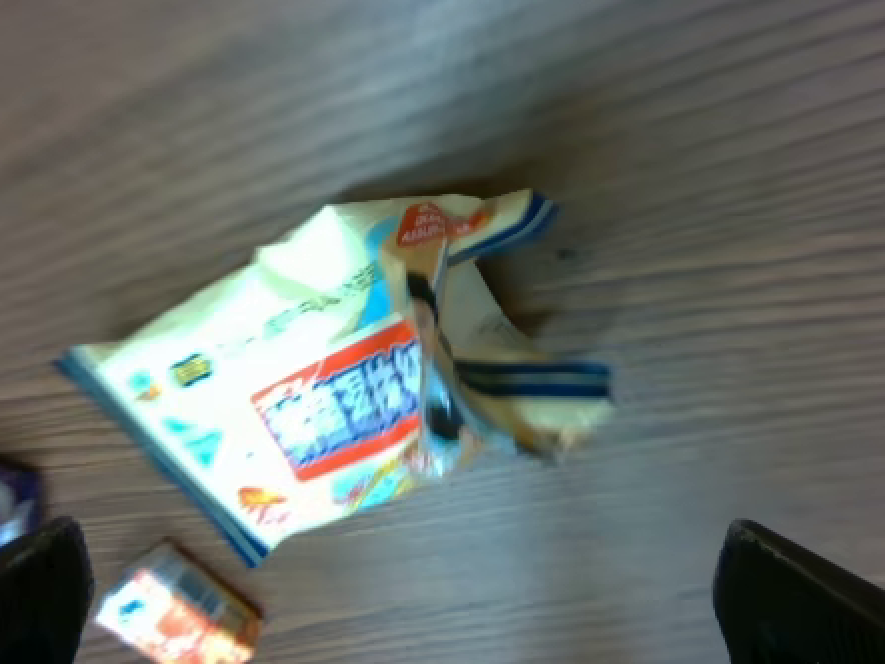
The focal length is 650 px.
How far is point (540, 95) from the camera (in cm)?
23.2
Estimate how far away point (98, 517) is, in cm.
35.0
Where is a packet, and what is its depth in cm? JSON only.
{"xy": [336, 373], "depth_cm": 25.0}
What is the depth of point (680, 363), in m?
0.262
